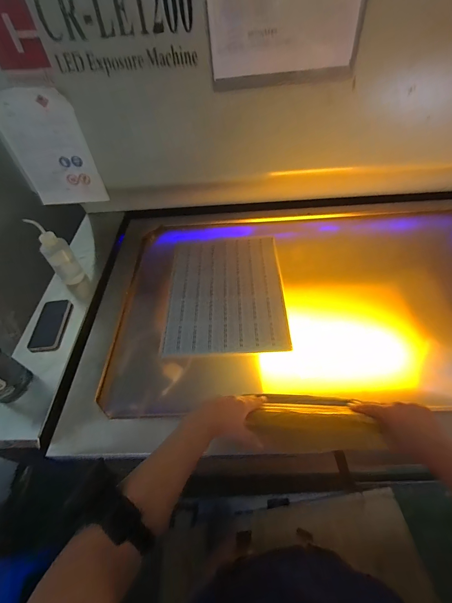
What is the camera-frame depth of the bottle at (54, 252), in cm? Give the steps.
Opposite edges: (29, 219), (76, 285)
Physical size across the view ≈ 23.9 cm
Apparent size = √((76 − 29)² + (285 − 219)²) = 81 px
Focal length ≈ 290 px
Distance from the camera = focal length × physical size ÷ apparent size = 290 × 23.9 ÷ 81 = 85.6 cm
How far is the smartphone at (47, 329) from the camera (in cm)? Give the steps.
Opposite edges: (61, 300), (40, 352)
Physical size across the view ≈ 15.6 cm
Apparent size = √((61 − 40)² + (352 − 300)²) = 56 px
Distance from the camera = focal length × physical size ÷ apparent size = 290 × 15.6 ÷ 56 = 80.8 cm
